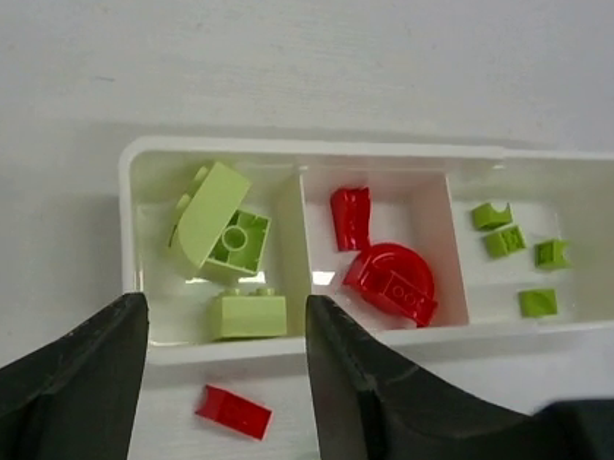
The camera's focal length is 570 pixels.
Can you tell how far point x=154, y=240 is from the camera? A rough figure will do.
Roughly 29 cm.
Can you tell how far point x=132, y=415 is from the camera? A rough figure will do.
Roughly 13 cm.
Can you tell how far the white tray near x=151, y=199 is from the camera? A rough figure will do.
Roughly 29 cm.
